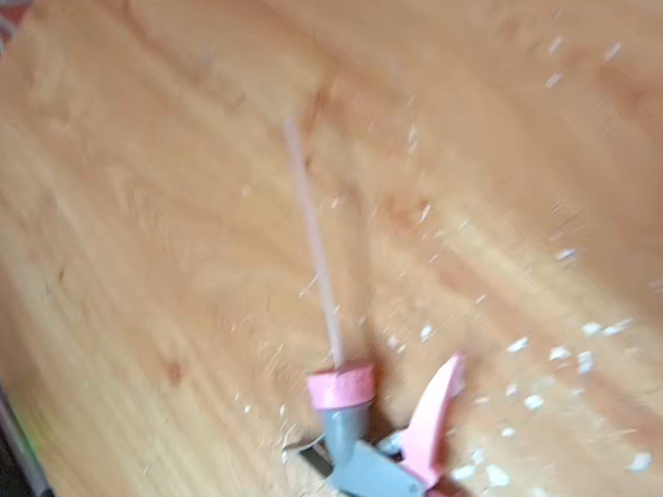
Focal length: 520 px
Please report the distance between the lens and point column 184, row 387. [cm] Around 31.9 centimetres.
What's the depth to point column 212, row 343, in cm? Around 31.5 centimetres.
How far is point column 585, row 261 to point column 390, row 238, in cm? Around 9.7 centimetres.
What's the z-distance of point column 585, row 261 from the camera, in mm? Around 218 millimetres.
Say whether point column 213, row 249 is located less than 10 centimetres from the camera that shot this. No.
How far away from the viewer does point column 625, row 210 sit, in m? Around 0.214 metres.
